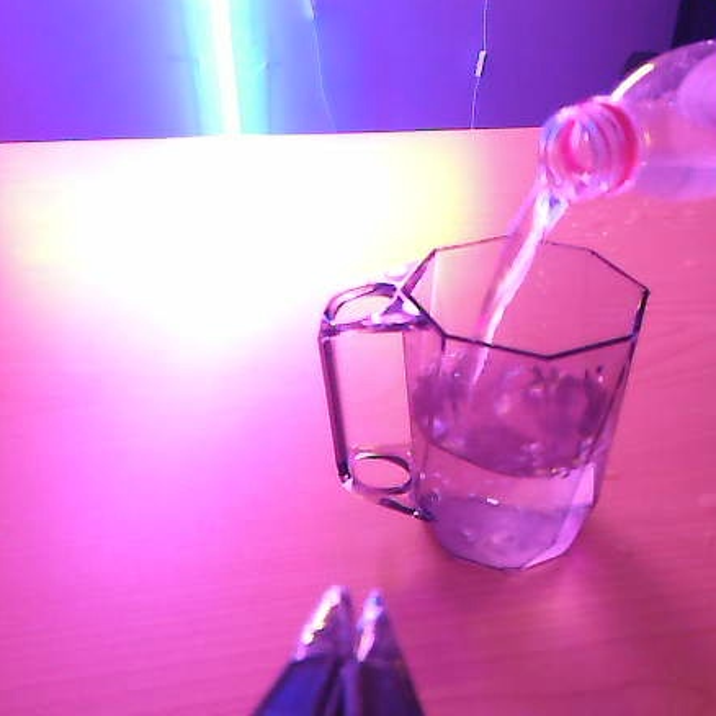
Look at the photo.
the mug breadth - 10.0 centimetres
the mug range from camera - 23.9 centimetres
